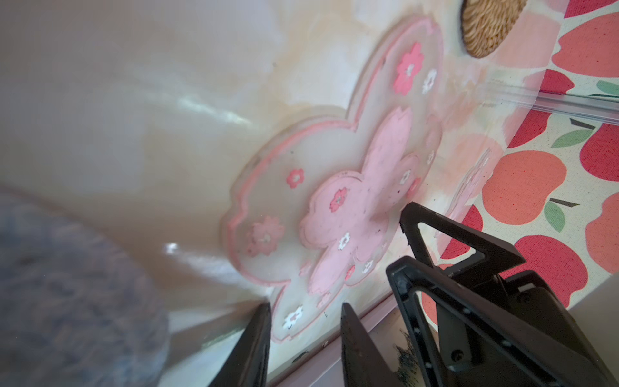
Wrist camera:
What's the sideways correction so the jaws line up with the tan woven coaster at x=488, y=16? right 94 mm
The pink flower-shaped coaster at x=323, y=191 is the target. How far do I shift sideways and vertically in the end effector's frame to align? right 8 mm / up 48 mm
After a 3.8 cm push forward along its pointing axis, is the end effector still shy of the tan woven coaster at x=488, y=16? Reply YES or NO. YES
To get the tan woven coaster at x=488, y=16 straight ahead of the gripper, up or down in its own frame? up
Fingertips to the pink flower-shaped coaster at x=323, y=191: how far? ~51 mm
